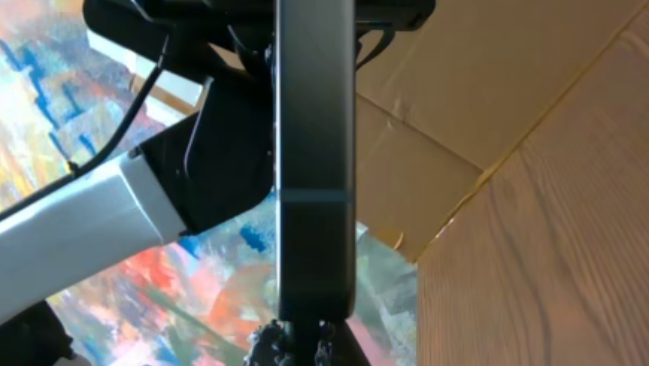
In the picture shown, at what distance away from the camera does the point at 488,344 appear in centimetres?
54.0

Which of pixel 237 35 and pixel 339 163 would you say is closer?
pixel 339 163

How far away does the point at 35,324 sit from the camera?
0.336 metres

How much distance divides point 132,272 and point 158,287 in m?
0.070

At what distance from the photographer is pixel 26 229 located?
26.2 centimetres

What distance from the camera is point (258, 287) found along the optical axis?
102.0 centimetres

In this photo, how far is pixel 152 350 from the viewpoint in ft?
3.850

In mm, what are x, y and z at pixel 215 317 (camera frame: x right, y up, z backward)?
(-248, -304, -1082)

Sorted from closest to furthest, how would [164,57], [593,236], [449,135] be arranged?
[164,57]
[593,236]
[449,135]

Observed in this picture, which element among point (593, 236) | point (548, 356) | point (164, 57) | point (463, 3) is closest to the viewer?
point (164, 57)

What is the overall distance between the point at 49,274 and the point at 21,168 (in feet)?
2.853

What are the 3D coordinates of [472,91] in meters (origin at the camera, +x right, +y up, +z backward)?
(0.221, 0.137, -0.745)

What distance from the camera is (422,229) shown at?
875mm

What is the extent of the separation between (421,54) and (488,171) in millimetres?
220

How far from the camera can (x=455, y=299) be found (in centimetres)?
66.7

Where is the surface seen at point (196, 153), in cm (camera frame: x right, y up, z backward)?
(-6.3, 1.5, -23.5)

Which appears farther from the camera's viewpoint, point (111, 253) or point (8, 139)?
point (8, 139)

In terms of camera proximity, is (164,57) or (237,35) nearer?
(237,35)

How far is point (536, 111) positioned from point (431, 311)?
33.3 centimetres

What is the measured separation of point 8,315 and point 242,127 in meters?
0.196

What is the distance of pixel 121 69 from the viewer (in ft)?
2.807

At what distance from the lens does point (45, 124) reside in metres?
0.934

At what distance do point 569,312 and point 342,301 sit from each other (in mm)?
439
